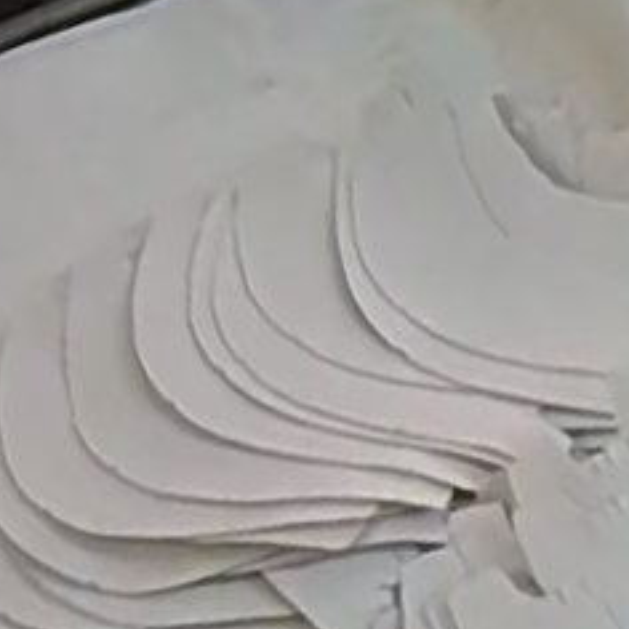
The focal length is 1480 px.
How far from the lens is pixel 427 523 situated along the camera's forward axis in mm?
309

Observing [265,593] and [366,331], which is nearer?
[265,593]

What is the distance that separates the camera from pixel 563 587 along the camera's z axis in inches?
11.37

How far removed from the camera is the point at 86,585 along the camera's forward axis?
0.328 meters

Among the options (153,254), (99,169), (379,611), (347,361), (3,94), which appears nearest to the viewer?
(379,611)

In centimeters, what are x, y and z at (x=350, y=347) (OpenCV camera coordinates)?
(0.8, 0.8, 34.9)

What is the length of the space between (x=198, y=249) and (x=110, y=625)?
0.355ft

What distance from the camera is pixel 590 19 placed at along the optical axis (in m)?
0.437

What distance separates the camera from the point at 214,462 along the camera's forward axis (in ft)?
1.080

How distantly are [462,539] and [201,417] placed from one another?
2.72 inches

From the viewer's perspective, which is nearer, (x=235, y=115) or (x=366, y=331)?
(x=366, y=331)

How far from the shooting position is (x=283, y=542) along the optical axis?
0.314m

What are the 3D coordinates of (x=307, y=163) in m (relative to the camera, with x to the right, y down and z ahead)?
(-0.002, -0.041, 0.404)

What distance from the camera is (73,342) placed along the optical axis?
0.372m

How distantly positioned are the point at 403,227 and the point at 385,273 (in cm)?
1.9

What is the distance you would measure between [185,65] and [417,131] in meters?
0.112

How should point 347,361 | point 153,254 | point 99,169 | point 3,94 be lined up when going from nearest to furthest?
1. point 347,361
2. point 153,254
3. point 99,169
4. point 3,94

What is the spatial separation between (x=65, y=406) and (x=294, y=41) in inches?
6.98

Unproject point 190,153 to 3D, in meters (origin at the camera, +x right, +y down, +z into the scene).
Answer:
(-0.036, -0.047, 0.436)

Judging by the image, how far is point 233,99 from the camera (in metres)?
0.460

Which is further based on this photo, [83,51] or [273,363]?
[83,51]

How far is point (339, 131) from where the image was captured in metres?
0.414

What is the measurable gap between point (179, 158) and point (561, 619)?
200 millimetres
